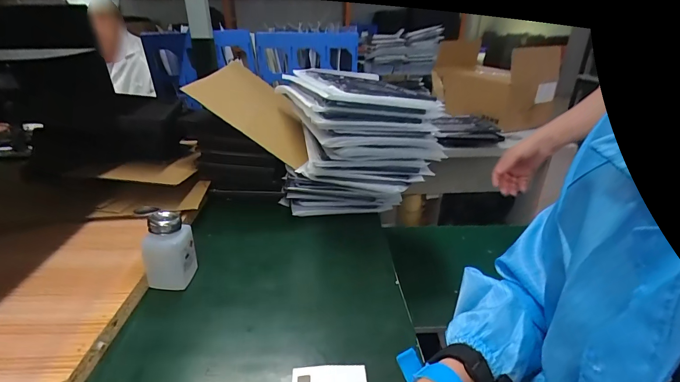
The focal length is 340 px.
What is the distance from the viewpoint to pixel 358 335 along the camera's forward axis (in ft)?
1.439

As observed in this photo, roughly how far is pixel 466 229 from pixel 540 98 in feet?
1.656

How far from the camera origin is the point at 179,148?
858mm

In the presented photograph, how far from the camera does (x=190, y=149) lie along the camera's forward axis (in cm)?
84.4

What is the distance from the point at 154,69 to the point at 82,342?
2.450 ft

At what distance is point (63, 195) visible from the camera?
0.603m

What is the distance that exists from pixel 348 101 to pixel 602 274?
352 millimetres

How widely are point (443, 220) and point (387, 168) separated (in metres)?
0.748

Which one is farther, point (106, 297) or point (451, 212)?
point (451, 212)

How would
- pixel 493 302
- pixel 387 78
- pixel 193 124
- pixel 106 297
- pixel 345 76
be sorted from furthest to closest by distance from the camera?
pixel 387 78 → pixel 345 76 → pixel 193 124 → pixel 106 297 → pixel 493 302

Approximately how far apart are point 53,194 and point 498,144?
108.7 cm

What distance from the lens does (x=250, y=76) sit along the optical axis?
73.4 centimetres

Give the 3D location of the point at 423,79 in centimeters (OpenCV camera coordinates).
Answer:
(55.5, -74.1, 227.8)

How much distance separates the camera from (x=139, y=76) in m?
1.514

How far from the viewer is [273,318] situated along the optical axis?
45.1 centimetres

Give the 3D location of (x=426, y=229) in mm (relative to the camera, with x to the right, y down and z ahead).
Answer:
(257, 116, 1028)

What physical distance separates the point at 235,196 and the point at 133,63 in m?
1.187

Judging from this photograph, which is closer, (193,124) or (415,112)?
(415,112)

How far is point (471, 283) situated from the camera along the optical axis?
410 millimetres

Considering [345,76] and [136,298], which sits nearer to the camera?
[136,298]

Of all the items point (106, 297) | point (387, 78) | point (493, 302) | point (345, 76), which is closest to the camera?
point (493, 302)

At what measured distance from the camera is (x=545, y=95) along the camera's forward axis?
3.707ft

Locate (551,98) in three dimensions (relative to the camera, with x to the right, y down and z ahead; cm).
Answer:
(70.3, -30.6, 114.2)
